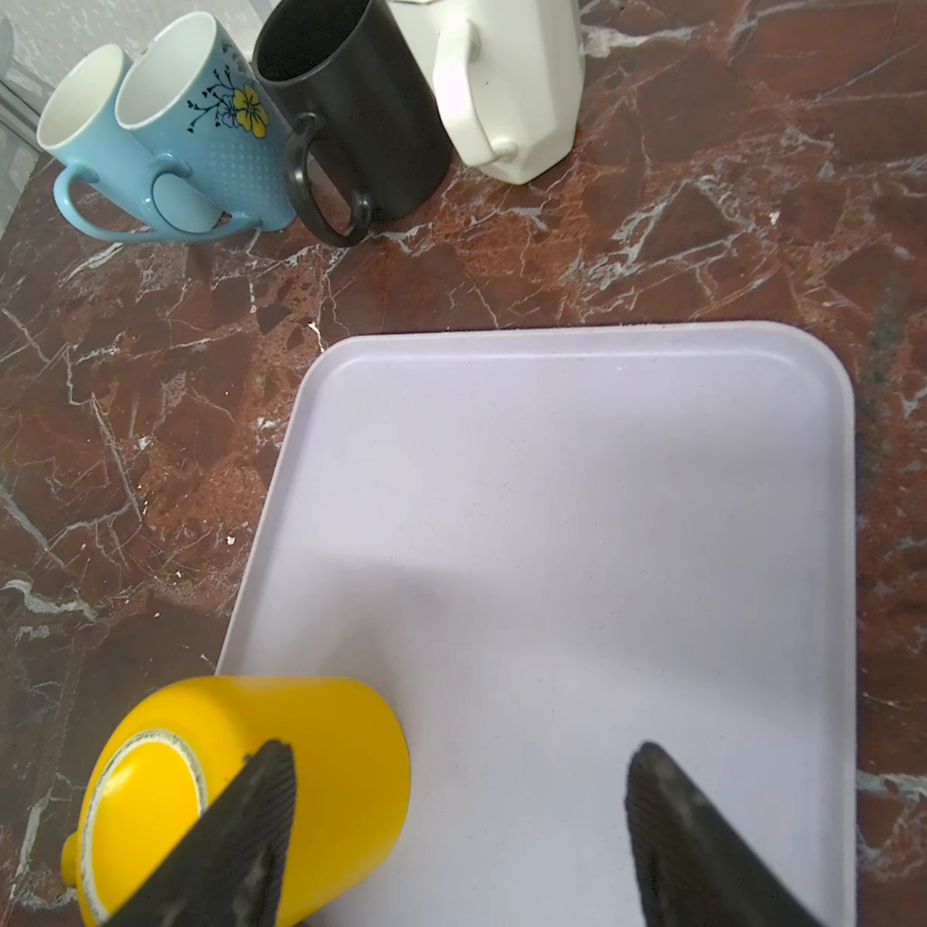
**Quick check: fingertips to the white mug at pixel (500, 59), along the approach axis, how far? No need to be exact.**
225 mm.

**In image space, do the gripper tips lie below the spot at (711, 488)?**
Yes.

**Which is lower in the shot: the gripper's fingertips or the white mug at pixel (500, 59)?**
The gripper's fingertips.

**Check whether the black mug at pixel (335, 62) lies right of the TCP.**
No.

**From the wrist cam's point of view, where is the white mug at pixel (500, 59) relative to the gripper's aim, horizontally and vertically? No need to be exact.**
Right: 25 mm / up: 135 mm.

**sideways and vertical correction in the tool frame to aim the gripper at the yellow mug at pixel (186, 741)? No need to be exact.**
Left: 80 mm / down: 56 mm.

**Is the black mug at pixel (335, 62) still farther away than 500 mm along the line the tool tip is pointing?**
No.

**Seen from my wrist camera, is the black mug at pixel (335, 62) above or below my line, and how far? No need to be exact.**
Up: 139 mm.

